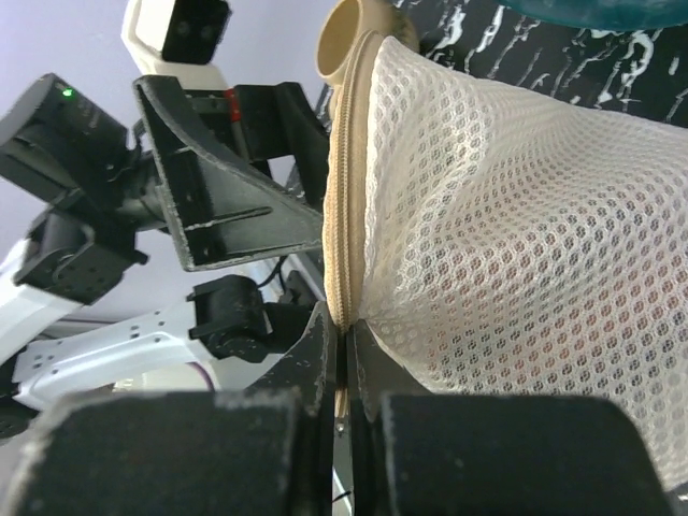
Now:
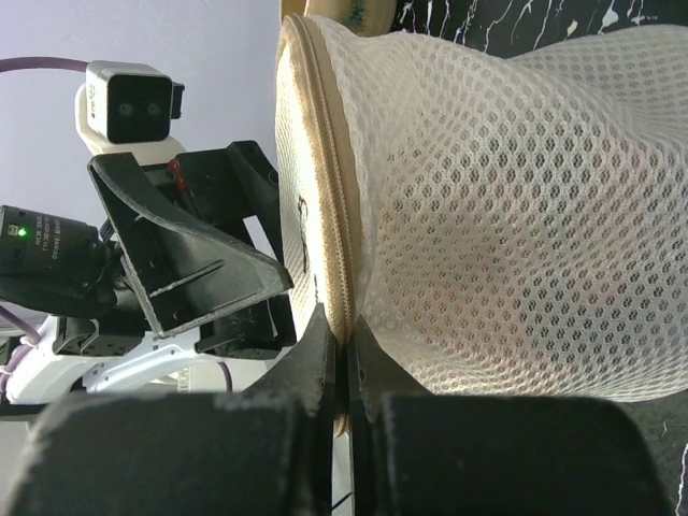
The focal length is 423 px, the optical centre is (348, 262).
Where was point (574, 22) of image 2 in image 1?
[577, 96]
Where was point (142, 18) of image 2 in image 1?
hidden
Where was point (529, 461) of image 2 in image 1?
on the gripper
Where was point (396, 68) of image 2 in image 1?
[513, 89]
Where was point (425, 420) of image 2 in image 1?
on the gripper
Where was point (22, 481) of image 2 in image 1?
on the gripper
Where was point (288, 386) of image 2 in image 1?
on the gripper
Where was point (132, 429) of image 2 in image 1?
on the gripper
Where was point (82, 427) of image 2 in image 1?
on the gripper
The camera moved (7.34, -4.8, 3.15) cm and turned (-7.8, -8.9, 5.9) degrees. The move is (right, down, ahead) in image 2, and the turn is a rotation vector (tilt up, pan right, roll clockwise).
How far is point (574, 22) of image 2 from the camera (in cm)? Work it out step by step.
Same point in image 1: (577, 96)
Lens distortion: small
Corrected for the turn = (577, 96) rotated by (7.8, 8.9, -5.9) degrees = (667, -29)
Shift in x = 667 − 574 = 93 px
Pixels from centre = 667 − 348 = 319 px
Depth = (focal length × move right − pixels from centre × move ahead) / shift = (423 × 7.34 − 319 × 3.15) / 93 = (3104.82 − 1004.85) / 93 = 2099.97 / 93 = 22.6 cm
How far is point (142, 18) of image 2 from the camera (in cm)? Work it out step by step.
Same point in image 1: hidden, so can't triangulate
Depth by eye ≈ 53.0 cm
